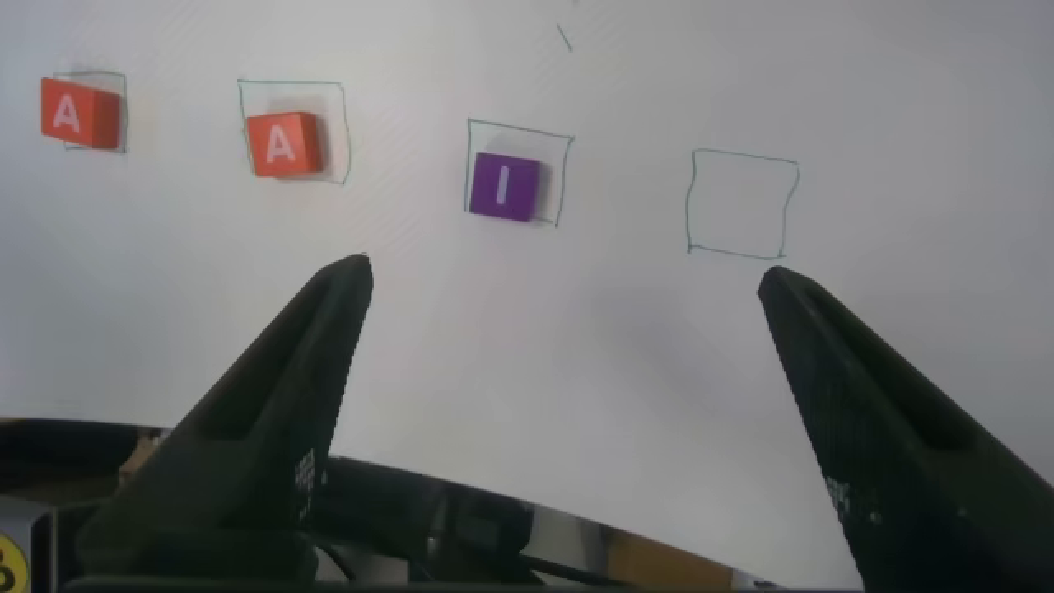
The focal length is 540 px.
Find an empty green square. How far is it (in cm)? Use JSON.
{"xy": [743, 205], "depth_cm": 26.0}
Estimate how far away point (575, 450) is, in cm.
30.0
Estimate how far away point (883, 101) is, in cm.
24.2
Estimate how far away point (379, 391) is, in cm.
30.7
